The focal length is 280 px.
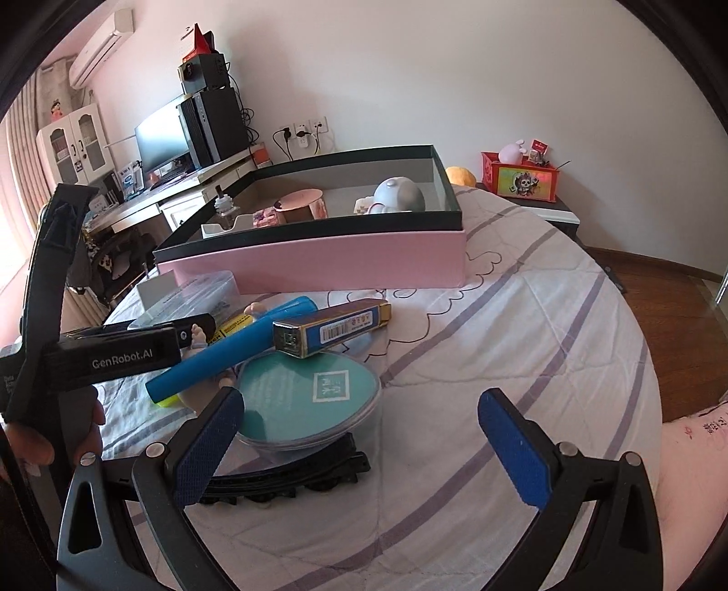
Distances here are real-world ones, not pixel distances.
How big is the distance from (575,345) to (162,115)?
1876 millimetres

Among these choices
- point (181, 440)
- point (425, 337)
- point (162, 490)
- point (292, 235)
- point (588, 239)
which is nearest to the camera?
point (162, 490)

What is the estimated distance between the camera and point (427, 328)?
0.170 meters

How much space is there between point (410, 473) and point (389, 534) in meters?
0.030

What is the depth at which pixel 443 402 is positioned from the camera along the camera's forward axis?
0.432 feet

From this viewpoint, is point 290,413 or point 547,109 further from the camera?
point 547,109

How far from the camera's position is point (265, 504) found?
0.104 metres

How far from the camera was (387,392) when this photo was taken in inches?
5.64

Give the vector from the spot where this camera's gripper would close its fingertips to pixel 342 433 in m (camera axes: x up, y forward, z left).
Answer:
(-0.013, -0.024, 0.008)

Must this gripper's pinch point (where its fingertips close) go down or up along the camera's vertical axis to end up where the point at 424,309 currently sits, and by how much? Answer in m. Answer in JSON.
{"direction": "up", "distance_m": 0.038}

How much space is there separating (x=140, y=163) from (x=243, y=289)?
213.5 centimetres

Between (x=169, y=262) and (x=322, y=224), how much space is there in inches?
6.45

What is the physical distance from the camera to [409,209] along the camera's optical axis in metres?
0.202

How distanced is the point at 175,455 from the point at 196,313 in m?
0.132

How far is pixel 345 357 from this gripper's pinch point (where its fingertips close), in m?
0.017

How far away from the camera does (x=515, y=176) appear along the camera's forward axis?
0.939 metres

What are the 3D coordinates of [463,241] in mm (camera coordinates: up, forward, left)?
(46, 170, -68)

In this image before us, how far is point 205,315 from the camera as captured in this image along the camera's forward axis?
174 millimetres

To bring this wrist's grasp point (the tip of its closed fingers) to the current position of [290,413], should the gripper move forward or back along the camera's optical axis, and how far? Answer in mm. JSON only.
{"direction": "back", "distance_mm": 20}

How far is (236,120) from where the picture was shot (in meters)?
1.048

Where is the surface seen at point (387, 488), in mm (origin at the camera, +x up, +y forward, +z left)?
(-78, 105, -13)

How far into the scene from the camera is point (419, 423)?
0.414 feet

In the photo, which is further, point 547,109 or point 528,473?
point 547,109

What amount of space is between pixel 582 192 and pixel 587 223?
198 mm

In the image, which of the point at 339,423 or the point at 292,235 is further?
the point at 292,235

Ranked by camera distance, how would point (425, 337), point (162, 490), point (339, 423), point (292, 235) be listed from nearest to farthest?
point (162, 490) < point (339, 423) < point (425, 337) < point (292, 235)

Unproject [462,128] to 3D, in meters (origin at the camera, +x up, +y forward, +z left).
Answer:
(0.841, 1.026, -0.480)
